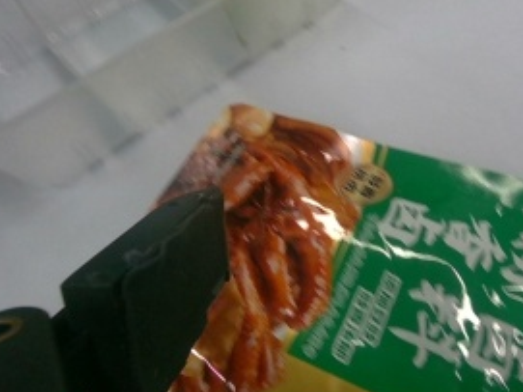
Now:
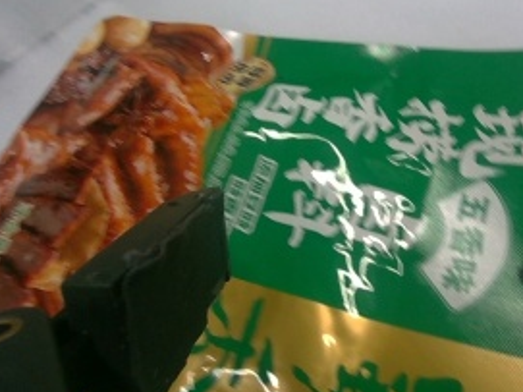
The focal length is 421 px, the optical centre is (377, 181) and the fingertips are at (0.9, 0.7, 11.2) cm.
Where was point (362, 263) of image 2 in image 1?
out of view
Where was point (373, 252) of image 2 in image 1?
[492, 383]
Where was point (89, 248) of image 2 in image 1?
[227, 341]
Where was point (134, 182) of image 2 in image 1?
[267, 280]
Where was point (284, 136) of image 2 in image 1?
[408, 254]
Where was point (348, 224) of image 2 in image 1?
[468, 352]
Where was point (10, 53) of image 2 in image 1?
[142, 124]
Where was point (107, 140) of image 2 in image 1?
[240, 232]
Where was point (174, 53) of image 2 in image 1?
[297, 149]
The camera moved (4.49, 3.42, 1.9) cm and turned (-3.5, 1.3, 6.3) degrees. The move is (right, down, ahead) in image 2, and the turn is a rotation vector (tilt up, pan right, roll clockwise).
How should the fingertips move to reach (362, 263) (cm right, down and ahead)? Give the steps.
Same point in image 1: out of view, so can't triangulate
Estimated depth ≈ 12.9 cm
Right of the camera = (x − centre x) × depth ÷ focal length = (362 − 377) × 12.9 ÷ 421 = -0.5 cm
Down from the camera = (y − centre y) × depth ÷ focal length = (263 − 181) × 12.9 ÷ 421 = 2.5 cm
Offset = (right, down, depth) − fingertips = (-0.5, 2.5, 12.9) − (0.9, 0.7, 11.2) = (-1.4, 1.8, 1.7) cm
Between the fingers? no
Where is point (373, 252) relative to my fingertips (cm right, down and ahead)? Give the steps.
Same point in image 1: (492, 383)
Lens distortion: small
Corrected for the turn = (492, 383) rotated by (3.5, -1.3, -6.3) degrees = (498, 338)
Shift in x = 498 − 373 = 125 px
Pixels from centre = 498 − 377 = 121 px
Depth = (focal length × move right − pixels from centre × move ahead) ÷ shift = (421 × 4.49 − 121 × 1.9) ÷ 125 = (1890.29 − 229.9) ÷ 125 = 1660.39 ÷ 125 = 13.3 cm
Right of the camera = (x − centre x) × depth ÷ focal length = (373 − 377) × 13.3 ÷ 421 = -0.1 cm
Down from the camera = (y − centre y) × depth ÷ focal length = (252 − 181) × 13.3 ÷ 421 = 2.2 cm
Offset = (right, down, depth) − fingertips = (-0.1, 2.2, 13.3) − (0.9, 0.7, 11.2) = (-1.0, 1.5, 2.1) cm
Between the fingers? no
